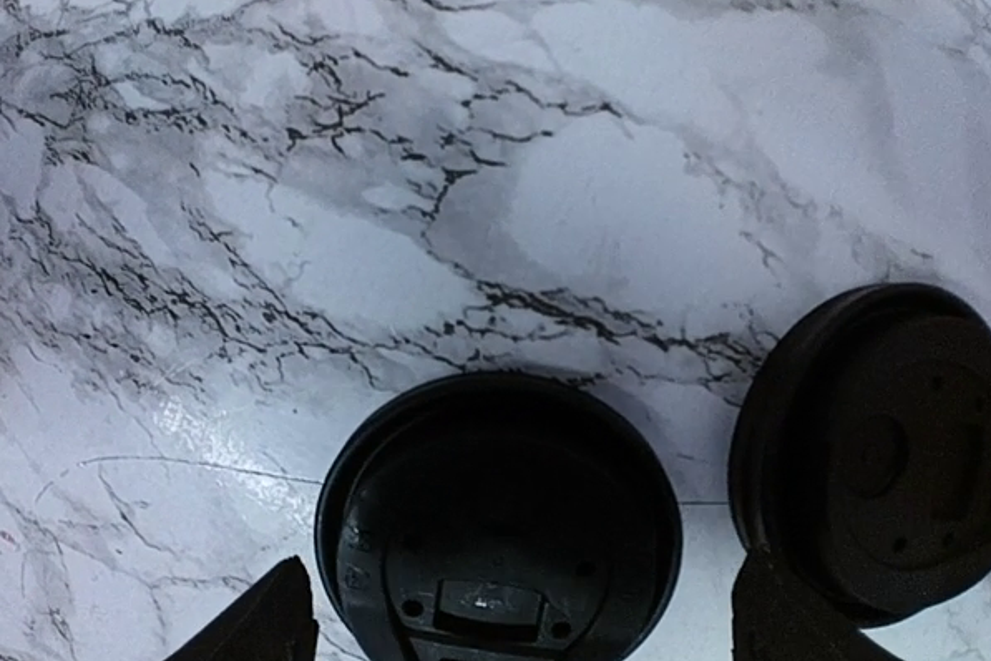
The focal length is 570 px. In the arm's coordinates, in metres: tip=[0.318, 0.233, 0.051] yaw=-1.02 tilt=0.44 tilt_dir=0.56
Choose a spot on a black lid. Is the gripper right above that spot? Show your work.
Black lid: at (500, 532)
Going straight down, the gripper lands at: (523, 548)
Gap right in the image ≈ -0.005 m
Gap up in the image ≈ 0.004 m
Image right, in the arm's axes = (cos(yaw), sin(yaw)) = (cos(-1.02), sin(-1.02)) = (0.523, -0.852)
Image up, in the arm's axes = (-sin(yaw), cos(yaw)) = (0.852, 0.523)
Move = gap right × image right + gap up × image up = -0.005 × (0.523, -0.852) + 0.004 × (0.852, 0.523) = (0.001, 0.006) m
Goal = tip + move = (0.318, 0.233) + (0.001, 0.006) = (0.319, 0.239) m
Length of the move = √(0.001² + 0.006²) = 0.006 m
Lined up (within 0.02 m)? 0.006 < 0.02, so yes
